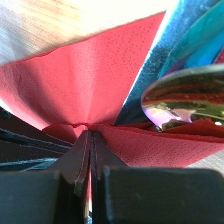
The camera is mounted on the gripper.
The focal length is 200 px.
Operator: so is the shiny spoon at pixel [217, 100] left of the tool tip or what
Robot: Nope.
